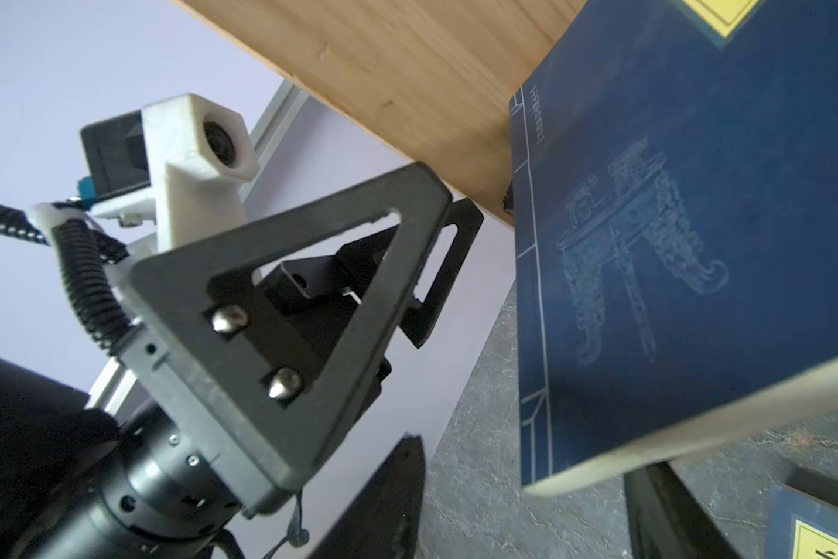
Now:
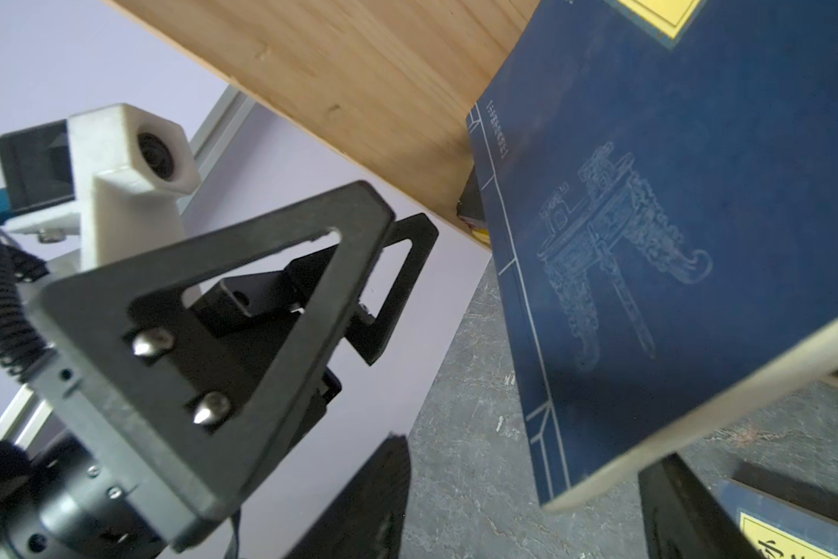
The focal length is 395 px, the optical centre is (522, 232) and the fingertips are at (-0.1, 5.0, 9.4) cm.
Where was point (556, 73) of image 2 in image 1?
[601, 64]
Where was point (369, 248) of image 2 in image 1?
[428, 228]
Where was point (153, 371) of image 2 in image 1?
[231, 347]
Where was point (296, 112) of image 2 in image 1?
[352, 108]
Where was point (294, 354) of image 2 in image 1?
[359, 333]
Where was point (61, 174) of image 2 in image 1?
[137, 162]
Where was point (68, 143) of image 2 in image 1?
[143, 132]
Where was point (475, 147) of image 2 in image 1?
[514, 132]
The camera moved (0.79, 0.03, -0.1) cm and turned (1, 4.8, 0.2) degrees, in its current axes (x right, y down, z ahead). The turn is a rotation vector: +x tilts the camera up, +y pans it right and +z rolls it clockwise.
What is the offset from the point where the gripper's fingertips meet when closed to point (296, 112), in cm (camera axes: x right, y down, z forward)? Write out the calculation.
In image 1: (352, 108)
Lens distortion: small
Without the rotation = (352, 108) rotated by (-1, -4.8, -0.2) degrees = (312, 111)
Shift in x = 312 - 296 = 16 px
Pixels from centre = 312 - 522 = -210 px
Depth = (focal length × move right - pixels from centre × move ahead) / shift = (395 × 0.79 - (-210) × (-0.1)) / 16 = (312.05 - 21) / 16 = 291.05 / 16 = 18.2 cm
Right of the camera ≈ -10.4 cm
Down from the camera ≈ -5.2 cm
From the fingertips = (right, down, depth) - fingertips = (-10.4, -5.2, 18.2) - (-0.1, 5.0, 9.4) = (-10.3, -10.2, 8.8) cm
Between the fingers? no
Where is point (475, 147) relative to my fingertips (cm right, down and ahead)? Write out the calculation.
In image 1: (514, 132)
Lens distortion: small
Without the rotation = (514, 132) rotated by (-1, -4.8, -0.2) degrees = (481, 139)
Shift in y = 139 - 147 = -8 px, too small to triangulate
Depth by eye ≈ 19.5 cm
Right of the camera ≈ -2.3 cm
Down from the camera ≈ -3.9 cm
From the fingertips = (right, down, depth) - fingertips = (-2.3, -3.9, 19.5) - (-0.1, 5.0, 9.4) = (-2.2, -8.9, 10.1) cm
Between the fingers? no
